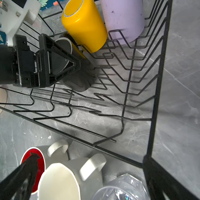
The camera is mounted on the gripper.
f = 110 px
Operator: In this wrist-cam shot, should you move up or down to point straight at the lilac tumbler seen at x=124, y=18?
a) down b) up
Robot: b
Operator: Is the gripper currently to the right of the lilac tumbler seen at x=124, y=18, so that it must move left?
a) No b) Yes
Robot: a
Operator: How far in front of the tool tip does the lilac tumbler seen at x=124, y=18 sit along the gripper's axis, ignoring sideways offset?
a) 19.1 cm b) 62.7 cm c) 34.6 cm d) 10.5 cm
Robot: a
